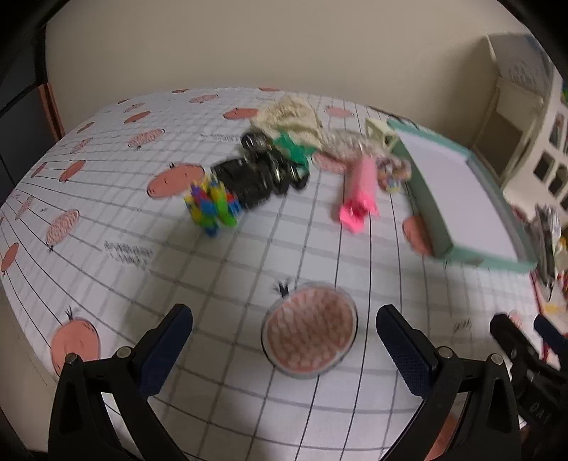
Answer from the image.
### Is point 336,336 nearer than 65 millimeters to the camera or not? (Y/N)
N

### How far into the scene is point 120,161, counting from the camera?
About 254 millimeters from the camera.

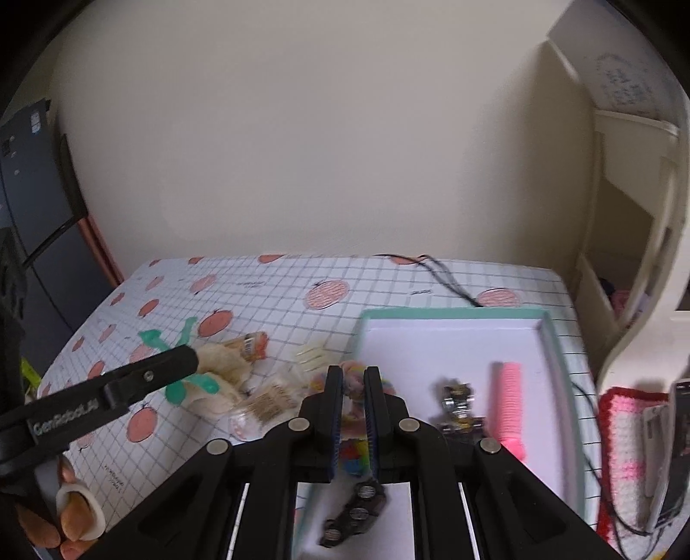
### Is point 534,428 nearer than 140 millimeters to the camera or not? (Y/N)
N

### How far into the scene is point 557,407, counting from the camera?
About 189 millimeters from the camera.

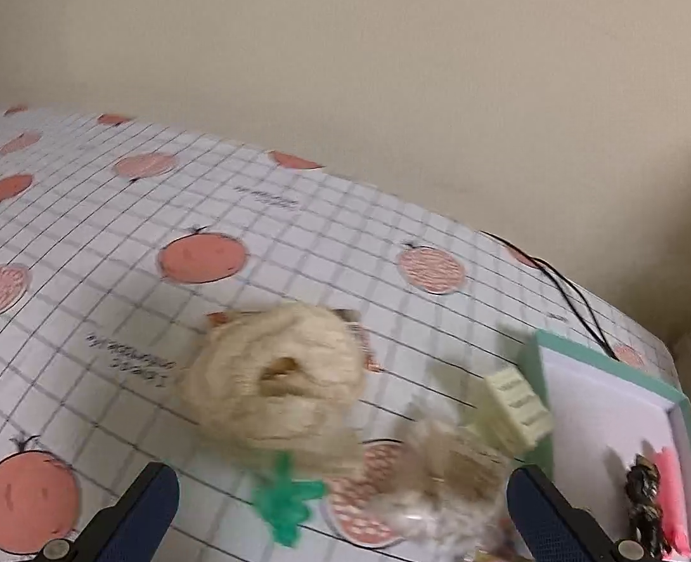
### Is point 524,533 nearer than 40 millimeters to the camera or not? (Y/N)
N

### How far into the scene is point 666,356, counting from the camera?
About 387 millimeters from the camera.

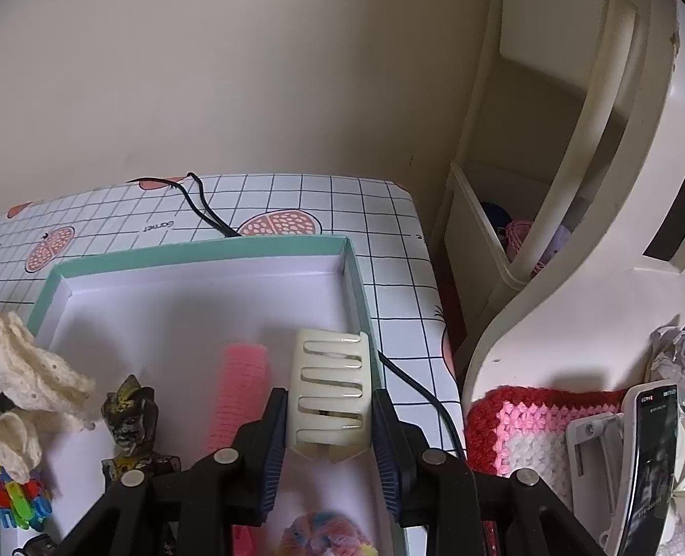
### Is point 349,134 nearer than 550 millimeters to the camera or not? (Y/N)
Y

### How far into the scene is point 216,71, counting from the camera?
About 287 millimeters from the camera.

